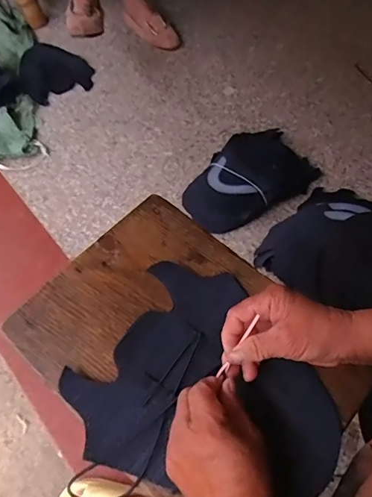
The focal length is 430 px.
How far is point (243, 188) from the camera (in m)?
1.002
